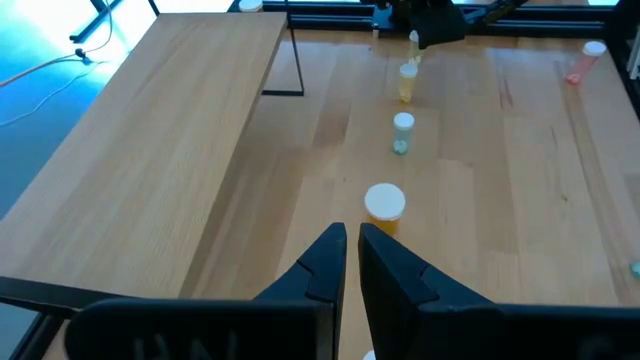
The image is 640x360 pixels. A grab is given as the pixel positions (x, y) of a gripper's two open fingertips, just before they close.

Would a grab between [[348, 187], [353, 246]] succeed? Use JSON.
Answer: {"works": false, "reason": "slips"}

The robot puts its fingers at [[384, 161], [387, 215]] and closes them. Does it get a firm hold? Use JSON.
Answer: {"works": false, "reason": "finger_hits_object"}

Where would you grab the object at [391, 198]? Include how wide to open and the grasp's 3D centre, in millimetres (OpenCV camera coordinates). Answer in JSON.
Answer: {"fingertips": [[356, 209], [410, 217]], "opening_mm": 65, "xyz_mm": [73, 36, 389]}

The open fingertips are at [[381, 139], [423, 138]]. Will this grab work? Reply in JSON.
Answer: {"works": true}

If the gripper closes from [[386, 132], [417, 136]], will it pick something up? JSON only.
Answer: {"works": true}

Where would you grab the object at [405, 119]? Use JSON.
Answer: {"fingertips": [[385, 133], [418, 137]]}

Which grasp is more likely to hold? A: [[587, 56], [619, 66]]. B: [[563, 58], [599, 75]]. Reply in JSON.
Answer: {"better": "B", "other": "finger_hits_object"}

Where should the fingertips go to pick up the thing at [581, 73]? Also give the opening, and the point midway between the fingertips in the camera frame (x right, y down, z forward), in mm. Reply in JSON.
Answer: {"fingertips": [[568, 59], [599, 69]], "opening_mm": 45, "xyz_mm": [416, -189, 510]}

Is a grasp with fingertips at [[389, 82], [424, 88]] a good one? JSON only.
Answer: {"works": true}

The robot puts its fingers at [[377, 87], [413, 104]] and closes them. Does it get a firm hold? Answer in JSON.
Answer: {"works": false, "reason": "misses"}

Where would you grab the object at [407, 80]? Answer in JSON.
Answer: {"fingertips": [[392, 83], [420, 85]]}

